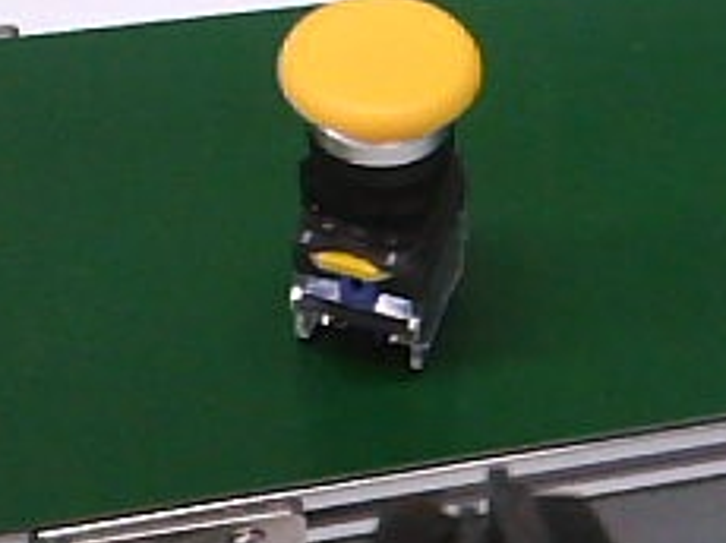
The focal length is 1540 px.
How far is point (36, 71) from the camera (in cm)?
39.3
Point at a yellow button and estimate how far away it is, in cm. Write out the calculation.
Location: (380, 64)
Edge pixels: (279, 67), (481, 67)
Size in the image = 481 − 279 = 202 px
True size ≈ 3.8 cm
Depth = focal length × true size / size in the image = 1540 × 3.8 / 202 = 29.0 cm
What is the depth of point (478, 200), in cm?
36.9
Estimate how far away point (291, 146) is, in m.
0.38
